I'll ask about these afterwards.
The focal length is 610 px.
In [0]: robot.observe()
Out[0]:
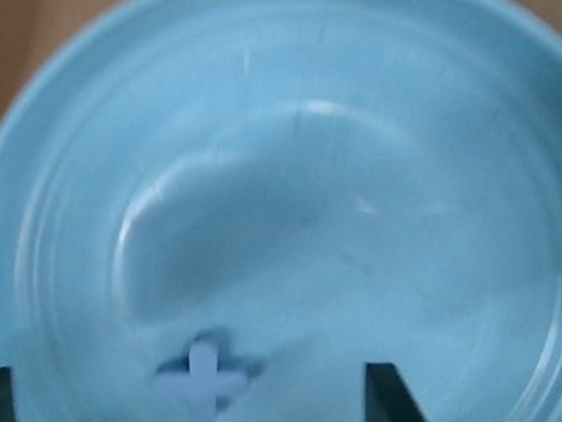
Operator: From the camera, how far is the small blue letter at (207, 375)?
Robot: about 191 millimetres
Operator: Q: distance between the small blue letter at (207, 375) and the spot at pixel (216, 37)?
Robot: about 102 millimetres
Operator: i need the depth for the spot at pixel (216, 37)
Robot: about 166 millimetres
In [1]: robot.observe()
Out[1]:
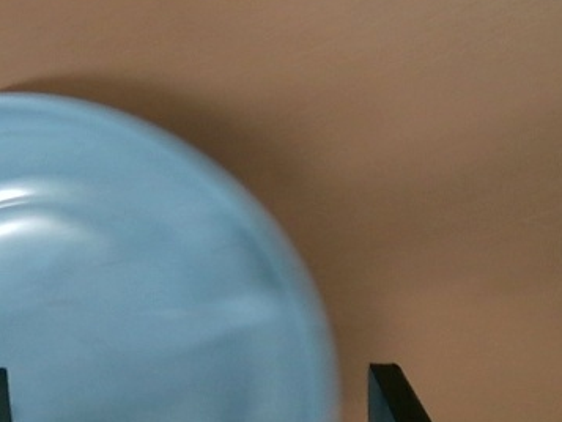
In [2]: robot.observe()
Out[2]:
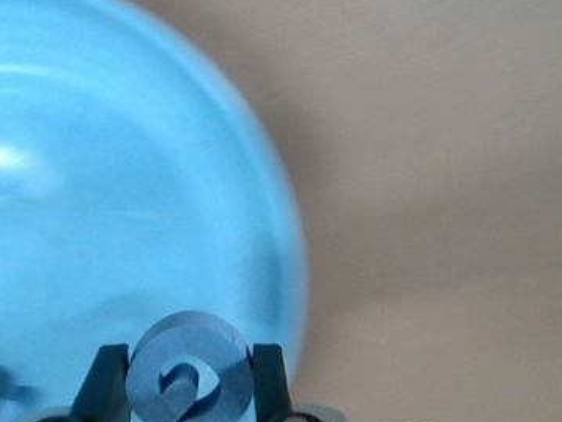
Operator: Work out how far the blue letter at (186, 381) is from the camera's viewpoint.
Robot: about 149 millimetres
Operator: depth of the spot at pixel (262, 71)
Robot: about 202 millimetres
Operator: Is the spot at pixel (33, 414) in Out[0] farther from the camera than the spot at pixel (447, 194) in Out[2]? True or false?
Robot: false
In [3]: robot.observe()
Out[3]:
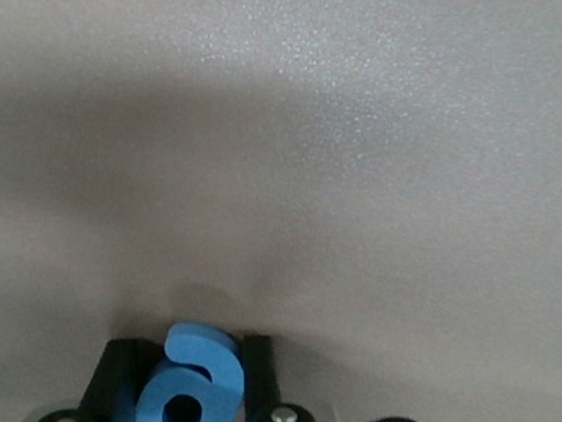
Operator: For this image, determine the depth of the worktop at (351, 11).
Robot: about 146 millimetres
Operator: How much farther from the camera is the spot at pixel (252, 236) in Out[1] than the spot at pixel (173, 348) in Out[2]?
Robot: 44 millimetres
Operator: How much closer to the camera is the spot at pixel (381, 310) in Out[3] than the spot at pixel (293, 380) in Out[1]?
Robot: 44 millimetres
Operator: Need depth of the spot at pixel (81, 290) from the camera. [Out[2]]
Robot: about 212 millimetres
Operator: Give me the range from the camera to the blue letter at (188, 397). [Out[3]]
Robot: about 159 millimetres
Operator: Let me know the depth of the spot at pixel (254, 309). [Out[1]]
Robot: about 207 millimetres
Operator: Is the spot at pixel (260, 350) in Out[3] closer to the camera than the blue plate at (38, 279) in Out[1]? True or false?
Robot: true
